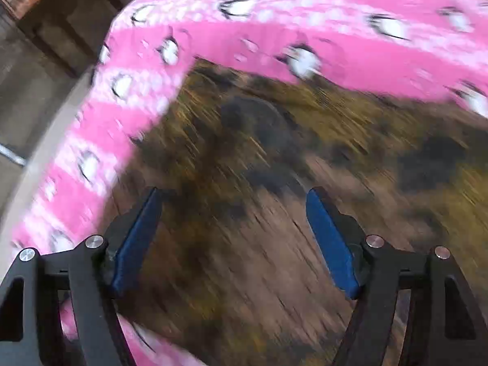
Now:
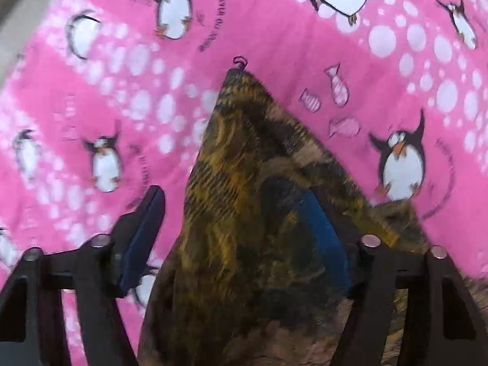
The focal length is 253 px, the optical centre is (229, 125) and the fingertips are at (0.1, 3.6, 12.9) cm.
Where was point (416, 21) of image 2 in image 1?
out of view
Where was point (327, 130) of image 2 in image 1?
[252, 65]
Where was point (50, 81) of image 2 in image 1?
[103, 118]
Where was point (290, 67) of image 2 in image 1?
[224, 48]
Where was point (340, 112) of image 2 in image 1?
[256, 55]
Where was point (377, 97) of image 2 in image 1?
[272, 39]
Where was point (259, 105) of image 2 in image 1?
[209, 68]
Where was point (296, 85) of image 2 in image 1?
[229, 54]
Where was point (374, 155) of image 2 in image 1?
[282, 64]
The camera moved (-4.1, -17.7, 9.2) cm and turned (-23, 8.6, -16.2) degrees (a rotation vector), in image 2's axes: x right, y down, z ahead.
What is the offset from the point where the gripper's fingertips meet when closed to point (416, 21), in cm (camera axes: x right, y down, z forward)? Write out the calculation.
In image 1: out of view, so can't triangulate
Estimated depth: about 13.7 cm
Right of the camera: about 13.8 cm
Down from the camera: about -7.7 cm
Offset = (right, down, depth) - fingertips = (13.8, -7.7, 13.7) - (0.1, 3.6, 12.9) = (13.7, -11.3, 0.8) cm
Between the fingers? no
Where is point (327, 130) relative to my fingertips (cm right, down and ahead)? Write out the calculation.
In image 1: (252, 65)
Lens distortion: small
Without the rotation = (252, 65) rotated by (23, -8.6, 16.2) degrees = (250, -53)
Parallax in y = -53 - 130 = -183 px
Pixels from centre = -53 - 125 = -178 px
Depth = (focal length * move down - pixels from centre * move ahead) / parallax = (253 * (-17.7) - (-178) * 9.2) / (-183) = (-4478.1 - (-1637.6)) / (-183) = -2840.5 / (-183) = 15.5 cm
Right of the camera: about 6.3 cm
Down from the camera: about 0.3 cm
Offset = (right, down, depth) - fingertips = (6.3, 0.3, 15.5) - (0.1, 3.6, 12.9) = (6.2, -3.3, 2.6) cm
Between the fingers? no
